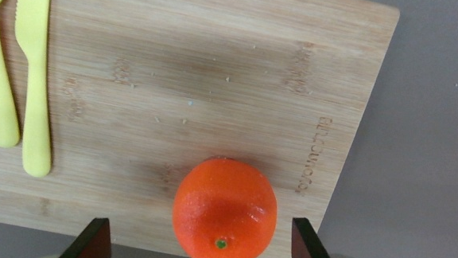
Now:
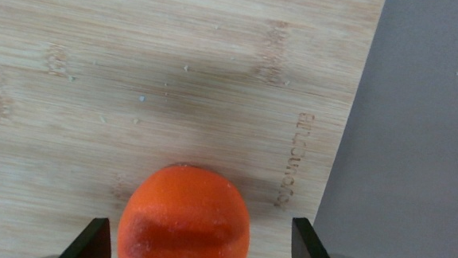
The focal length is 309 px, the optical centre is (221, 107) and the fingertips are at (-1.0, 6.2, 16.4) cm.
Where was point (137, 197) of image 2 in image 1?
[188, 184]
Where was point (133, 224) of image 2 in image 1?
[187, 205]
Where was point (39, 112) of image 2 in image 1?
[105, 113]
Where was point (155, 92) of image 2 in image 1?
[201, 98]
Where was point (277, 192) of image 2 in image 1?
[298, 181]
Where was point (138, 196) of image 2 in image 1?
[189, 182]
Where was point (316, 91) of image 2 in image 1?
[334, 100]
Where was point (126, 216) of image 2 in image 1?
[179, 198]
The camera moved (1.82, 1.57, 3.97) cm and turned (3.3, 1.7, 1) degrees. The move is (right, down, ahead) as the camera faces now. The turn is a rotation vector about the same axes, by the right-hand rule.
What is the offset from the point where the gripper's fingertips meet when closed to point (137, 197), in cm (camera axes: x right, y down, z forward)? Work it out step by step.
In image 1: (188, 184)
Lens distortion: small
With the camera's turn undone = (188, 184) rotated by (-3.3, -1.7, -1) degrees = (180, 204)
Disparity in x = 180 − 137 = 43 px
Pixels from centre = 180 − 221 = -41 px
Depth = (focal length × move right − pixels from centre × move ahead) ÷ disparity = (309 × 1.82 − (-41) × 3.97) ÷ 43 = (562.38 − (-162.77)) ÷ 43 = 725.15 ÷ 43 = 16.9 cm
Right of the camera = (x − centre x) × depth ÷ focal length = (137 − 221) × 16.9 ÷ 309 = -4.6 cm
Down from the camera = (y − centre y) × depth ÷ focal length = (197 − 107) × 16.9 ÷ 309 = 4.9 cm
Offset = (right, down, depth) − fingertips = (-4.6, 4.9, 16.9) − (-1.0, 6.2, 16.4) = (-3.6, -1.3, 0.5) cm
Between the fingers? maybe
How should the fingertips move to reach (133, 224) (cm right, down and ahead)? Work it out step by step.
In image 1: (187, 205)
Lens distortion: small
With the camera's turn undone = (187, 205) rotated by (-3.3, -1.7, -1) degrees = (179, 226)
Disparity in x = 179 − 133 = 46 px
Pixels from centre = 179 − 221 = -42 px
Depth = (focal length × move right − pixels from centre × move ahead) ÷ disparity = (309 × 1.82 − (-42) × 3.97) ÷ 46 = (562.38 − (-166.74)) ÷ 46 = 729.12 ÷ 46 = 15.9 cm
Right of the camera = (x − centre x) × depth ÷ focal length = (133 − 221) × 15.9 ÷ 309 = -4.5 cm
Down from the camera = (y − centre y) × depth ÷ focal length = (224 − 107) × 15.9 ÷ 309 = 6.0 cm
Offset = (right, down, depth) − fingertips = (-4.5, 6.0, 15.9) − (-1.0, 6.2, 16.4) = (-3.5, -0.2, -0.5) cm
Between the fingers? maybe
